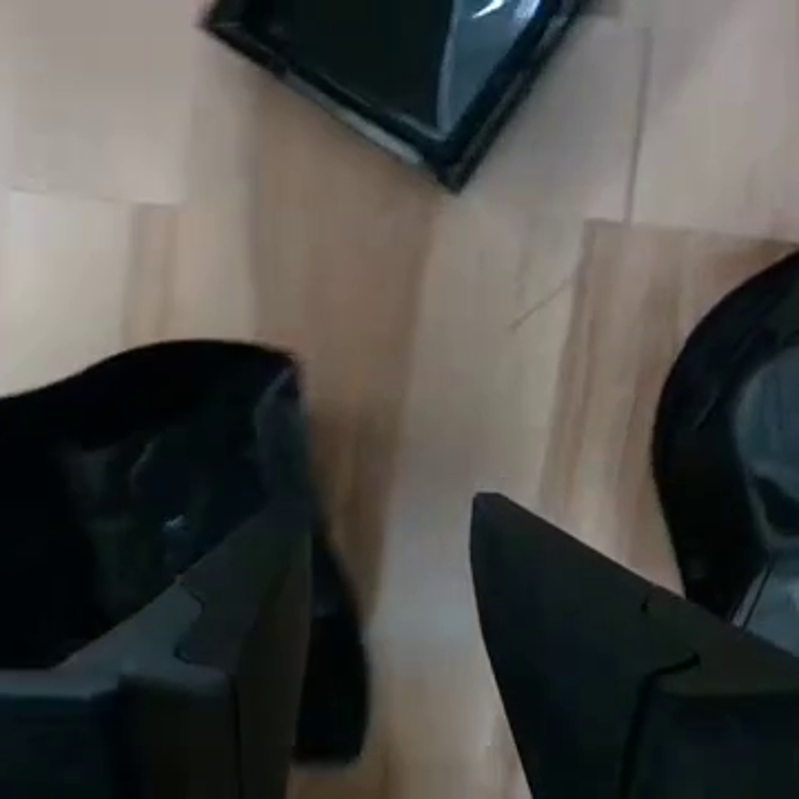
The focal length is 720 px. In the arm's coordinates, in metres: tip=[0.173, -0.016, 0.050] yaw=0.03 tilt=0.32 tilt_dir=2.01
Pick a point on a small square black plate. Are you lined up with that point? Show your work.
Small square black plate: pixel (422, 67)
Spot straight below the gripper: (413, 473)
Error right in the image ≈ 0.003 m
Error up in the image ≈ 0.085 m
Image right, in the arm's axes = (cos(yaw), sin(yaw)) = (cos(0.03), sin(0.03)) = (1.000, 0.030)
Image up, in the arm's axes = (-sin(yaw), cos(yaw)) = (-0.030, 1.000)
Move = error right · image right + error up · image up = 0.003 · (1.000, 0.030) + 0.085 · (-0.030, 1.000) = (0.000, 0.085) m
New position = tip + move = (0.173, -0.016) + (0.000, 0.085) = (0.173, 0.069) m
Distance to move = √(0.000² + 0.085²) = 0.085 m
Lined up (within 0.02 m)? 0.085 ≥ 0.02, so no
